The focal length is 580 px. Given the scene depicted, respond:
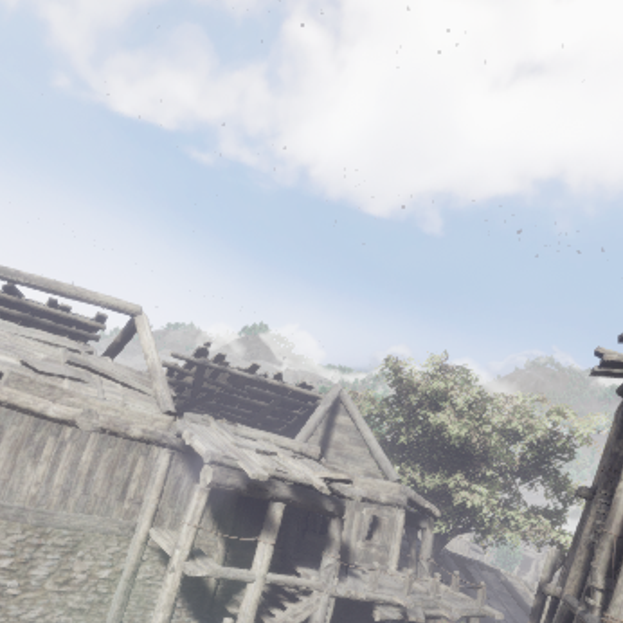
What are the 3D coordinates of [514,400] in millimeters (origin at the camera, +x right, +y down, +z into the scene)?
(10700, 5060, 31731)

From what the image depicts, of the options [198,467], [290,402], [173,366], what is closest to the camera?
[198,467]

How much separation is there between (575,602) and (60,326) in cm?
1672

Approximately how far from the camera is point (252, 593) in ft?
44.3

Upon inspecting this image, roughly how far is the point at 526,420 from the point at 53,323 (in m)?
23.3

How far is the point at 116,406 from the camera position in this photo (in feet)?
46.1

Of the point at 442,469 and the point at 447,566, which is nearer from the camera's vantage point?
the point at 442,469

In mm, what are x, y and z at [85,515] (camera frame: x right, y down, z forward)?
(-5593, 5092, 13211)

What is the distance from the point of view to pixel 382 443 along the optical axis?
31282 mm

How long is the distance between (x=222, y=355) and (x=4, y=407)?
31.8 feet

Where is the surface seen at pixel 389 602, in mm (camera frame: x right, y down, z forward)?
(2279, 8650, 16299)

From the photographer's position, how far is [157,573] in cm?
1429

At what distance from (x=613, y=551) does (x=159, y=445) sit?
10584 millimetres

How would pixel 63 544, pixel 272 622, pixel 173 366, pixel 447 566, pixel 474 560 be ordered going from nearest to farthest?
pixel 63 544
pixel 272 622
pixel 173 366
pixel 447 566
pixel 474 560

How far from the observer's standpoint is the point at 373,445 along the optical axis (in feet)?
70.4

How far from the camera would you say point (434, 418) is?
2482cm

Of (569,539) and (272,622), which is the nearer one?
(272,622)

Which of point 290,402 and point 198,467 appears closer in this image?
point 198,467

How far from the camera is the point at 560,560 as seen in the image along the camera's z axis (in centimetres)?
2076

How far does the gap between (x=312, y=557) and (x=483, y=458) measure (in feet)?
43.9

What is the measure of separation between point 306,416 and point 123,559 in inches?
487

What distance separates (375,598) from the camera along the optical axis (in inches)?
628

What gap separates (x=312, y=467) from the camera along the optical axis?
53.2ft
